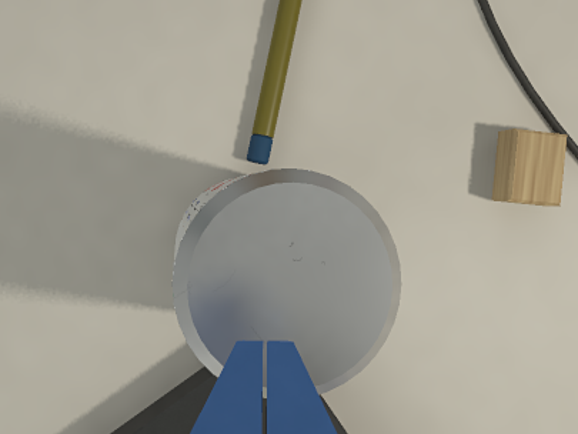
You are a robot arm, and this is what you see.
Prompt: Does the block at (530,167) lie left or right of the jaws?
Response: Right.

Prompt: how far the pen from gripper fingers
Response: 18.5 cm.

Prompt: Is the block at (530,167) beyond where the jaws end up after a 23 cm advance along their pointing direction?
Response: No.

Prompt: Is the target, the surface at (102,367), left or right of where the fingers are?
Response: Left.

